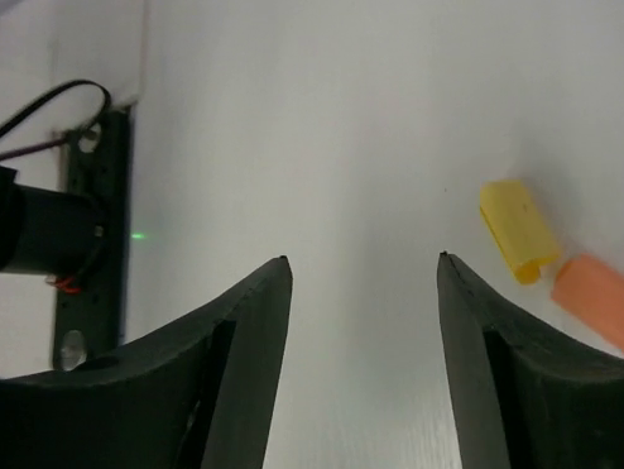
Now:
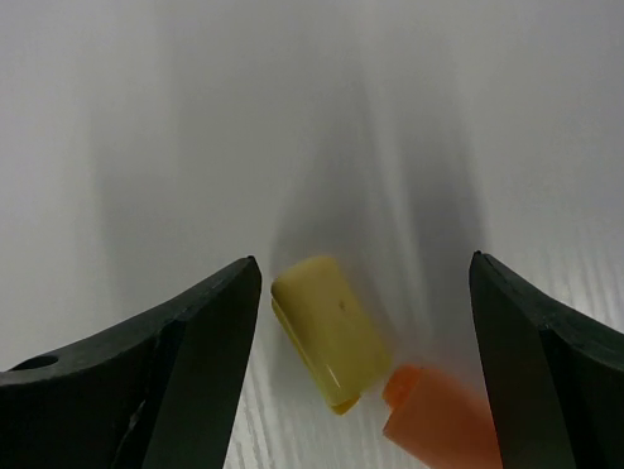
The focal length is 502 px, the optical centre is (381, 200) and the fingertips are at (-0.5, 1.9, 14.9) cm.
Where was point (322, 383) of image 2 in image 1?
[509, 260]
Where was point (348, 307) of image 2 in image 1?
[529, 208]
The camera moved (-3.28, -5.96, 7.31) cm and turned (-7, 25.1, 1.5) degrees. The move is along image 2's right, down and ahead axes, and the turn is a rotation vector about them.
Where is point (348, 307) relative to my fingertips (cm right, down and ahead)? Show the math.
Same point in image 1: (529, 208)
Lens distortion: small
Without the rotation = (529, 208) rotated by (7, -25.1, -1.5) degrees = (304, 145)
Disparity in y = 145 − 307 = -162 px
Pixels from centre = 145 − 200 = -55 px
Depth = (focal length × move down − pixels from centre × move ahead) ÷ disparity = (502 × (-5.96) − (-55) × 7.31) ÷ (-162) = (-2991.92 − (-402.05)) ÷ (-162) = -2589.87 ÷ (-162) = 16.0 cm
Right of the camera = (x − centre x) × depth ÷ focal length = (348 − 381) × 16.0 ÷ 502 = -1.1 cm
Down from the camera = (y − centre y) × depth ÷ focal length = (307 − 200) × 16.0 ÷ 502 = 3.4 cm
Offset = (right, down, depth) − fingertips = (-1.1, 3.4, 16.0) − (-0.5, 1.9, 14.9) = (-0.6, 1.5, 1.1) cm
Between the fingers? maybe
